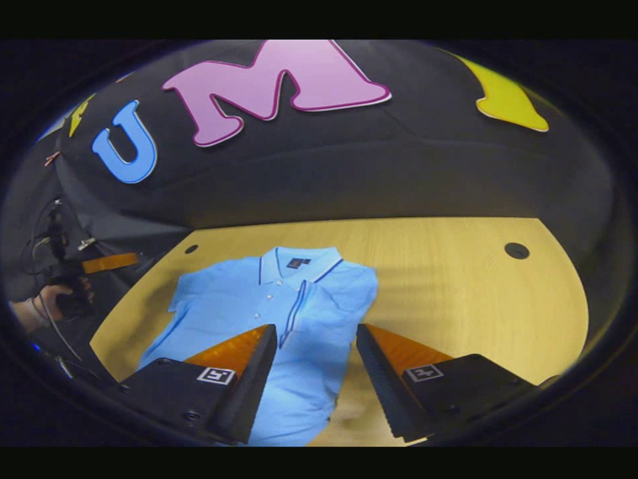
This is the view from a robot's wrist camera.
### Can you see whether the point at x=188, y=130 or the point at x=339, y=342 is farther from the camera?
Measured from the camera, the farther of the point at x=188, y=130 and the point at x=339, y=342 is the point at x=188, y=130.

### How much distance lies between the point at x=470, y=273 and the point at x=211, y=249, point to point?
The direct distance between the point at x=470, y=273 and the point at x=211, y=249 works out to 69.2 centimetres.

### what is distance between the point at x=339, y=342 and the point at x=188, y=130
A string stretched from the point at x=339, y=342 to the point at x=188, y=130 would measure 55.4 centimetres.

